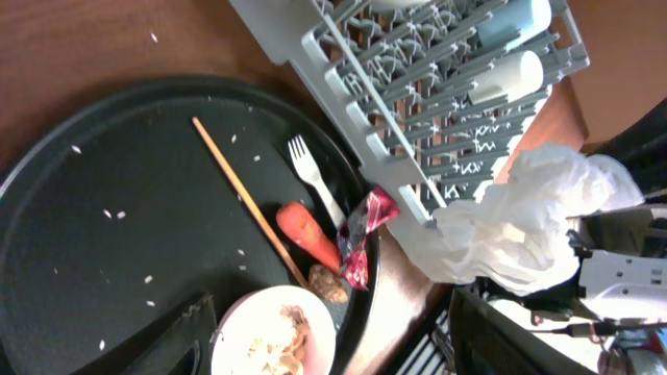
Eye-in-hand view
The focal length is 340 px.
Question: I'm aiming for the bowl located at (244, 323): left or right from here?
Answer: left

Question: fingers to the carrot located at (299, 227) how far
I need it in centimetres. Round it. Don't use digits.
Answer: twenty-six centimetres

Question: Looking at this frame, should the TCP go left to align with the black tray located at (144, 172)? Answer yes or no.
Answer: yes

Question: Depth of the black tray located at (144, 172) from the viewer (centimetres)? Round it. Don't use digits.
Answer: thirty centimetres

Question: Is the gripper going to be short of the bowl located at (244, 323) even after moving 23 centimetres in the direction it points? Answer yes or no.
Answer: no

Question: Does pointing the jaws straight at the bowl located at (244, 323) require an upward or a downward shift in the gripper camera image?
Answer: down

